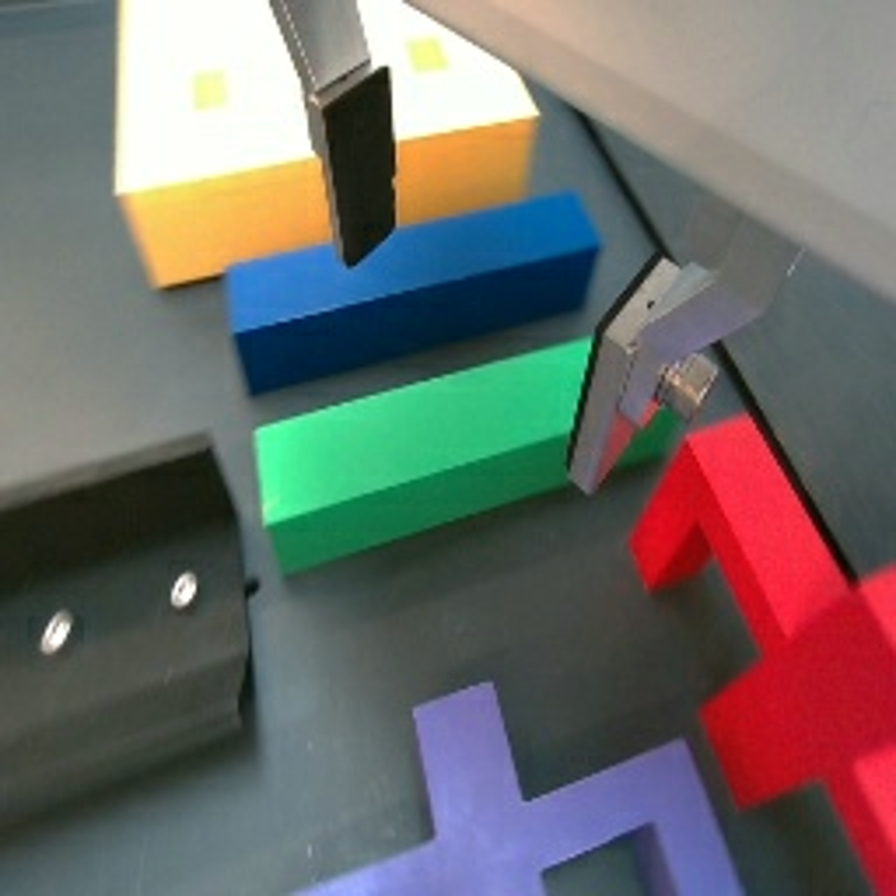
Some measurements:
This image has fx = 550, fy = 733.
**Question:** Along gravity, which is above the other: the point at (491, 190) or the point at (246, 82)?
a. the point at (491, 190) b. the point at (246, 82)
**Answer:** b.

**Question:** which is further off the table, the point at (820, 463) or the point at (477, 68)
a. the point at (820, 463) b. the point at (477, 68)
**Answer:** b.

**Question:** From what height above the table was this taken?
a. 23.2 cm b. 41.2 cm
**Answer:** a.

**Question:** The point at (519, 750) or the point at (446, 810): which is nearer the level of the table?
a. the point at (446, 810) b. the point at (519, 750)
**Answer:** b.

